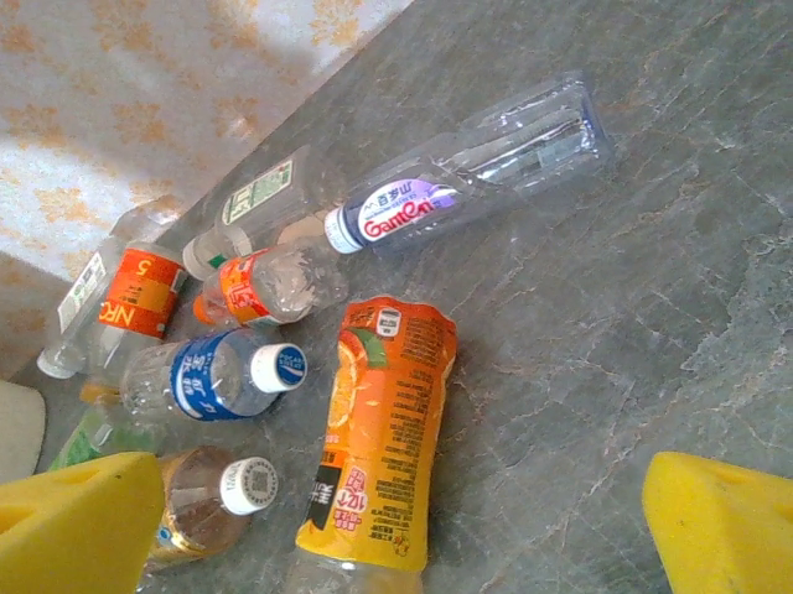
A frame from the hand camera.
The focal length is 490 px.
Suppose the blue-labelled bottle seen at (224, 376) is pushed on its right side, camera view. Does it slide toward the orange juice bottle seen at (362, 535)?
Answer:
no
If the blue-labelled bottle seen at (224, 376) is nudged a bit to the left in the camera view, does the horizontal gap between it and the orange juice bottle seen at (362, 535) shrink?
Answer:
no
